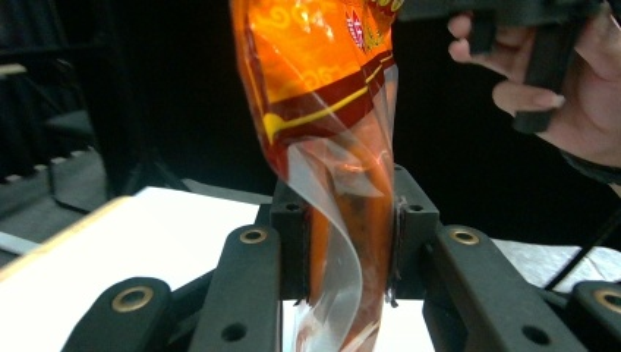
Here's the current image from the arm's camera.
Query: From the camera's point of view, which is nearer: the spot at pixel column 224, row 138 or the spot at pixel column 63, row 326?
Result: The spot at pixel column 63, row 326
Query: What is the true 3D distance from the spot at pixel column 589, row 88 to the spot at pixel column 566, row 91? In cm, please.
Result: 1.3 centimeters
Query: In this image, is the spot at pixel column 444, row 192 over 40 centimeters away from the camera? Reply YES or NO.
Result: YES
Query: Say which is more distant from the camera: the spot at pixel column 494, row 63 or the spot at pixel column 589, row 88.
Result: The spot at pixel column 494, row 63
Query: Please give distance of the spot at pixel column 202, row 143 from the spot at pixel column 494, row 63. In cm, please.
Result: 117.6 centimeters
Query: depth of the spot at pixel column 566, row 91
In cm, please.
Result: 21.8 centimeters
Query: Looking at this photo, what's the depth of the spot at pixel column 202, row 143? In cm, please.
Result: 126.8 centimeters
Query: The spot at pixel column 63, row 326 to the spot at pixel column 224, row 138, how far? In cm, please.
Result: 96.4 centimeters
